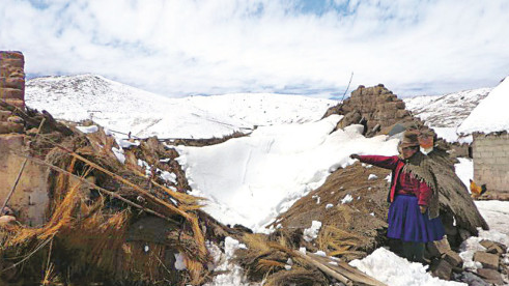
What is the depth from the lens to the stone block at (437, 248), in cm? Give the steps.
Edges: (426, 252), (449, 244)
True size across the line of sight ≈ 31.3 cm
Size in the image = √((449 - 426)² + (252 - 244)²) = 24 px
Focal length ≈ 310 px
Distance = focal length · true size / size in the image = 310 · 31.3 / 24 = 404.3 cm
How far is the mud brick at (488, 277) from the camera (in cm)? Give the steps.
Edges: (476, 272), (503, 280)
True size across the line of sight ≈ 32.4 cm
Size in the image = √((503 - 476)² + (280 - 272)²) = 28 px
Distance = focal length · true size / size in the image = 310 · 32.4 / 28 = 358.7 cm
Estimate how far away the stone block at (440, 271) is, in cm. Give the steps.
Edges: (430, 269), (452, 269)
True size across the line of sight ≈ 24.7 cm
Size in the image = 452 - 430 = 22 px
Distance = focal length · true size / size in the image = 310 · 24.7 / 22 = 348.0 cm
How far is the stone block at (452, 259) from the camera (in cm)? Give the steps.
Edges: (442, 252), (462, 266)
True size across the line of sight ≈ 29.6 cm
Size in the image = √((462 - 442)² + (266 - 252)²) = 24 px
Distance = focal length · true size / size in the image = 310 · 29.6 / 24 = 382.3 cm
